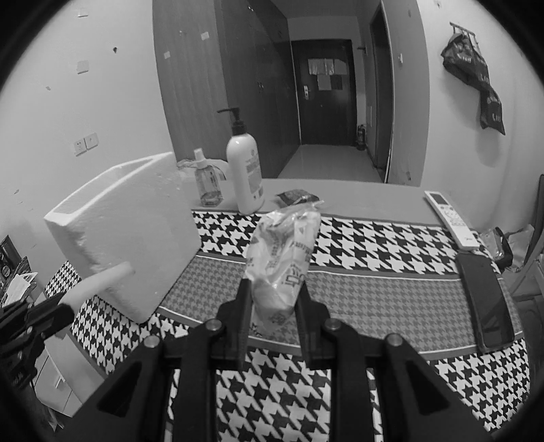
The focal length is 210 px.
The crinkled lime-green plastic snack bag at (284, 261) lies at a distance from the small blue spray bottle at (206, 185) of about 0.359 m.
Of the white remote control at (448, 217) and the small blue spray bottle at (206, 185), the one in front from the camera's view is the white remote control.
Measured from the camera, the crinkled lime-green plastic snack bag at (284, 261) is 0.111 m away.
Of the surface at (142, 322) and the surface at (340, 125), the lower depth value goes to the surface at (142, 322).
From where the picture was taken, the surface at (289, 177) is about 2.412 m away.
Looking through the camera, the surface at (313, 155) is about 3.014 m away.
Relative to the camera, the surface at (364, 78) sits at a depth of 2.473 m.
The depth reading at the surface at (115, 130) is 0.938 m.
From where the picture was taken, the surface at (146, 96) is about 1.093 m away.
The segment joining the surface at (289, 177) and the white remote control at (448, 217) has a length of 2.220 m.
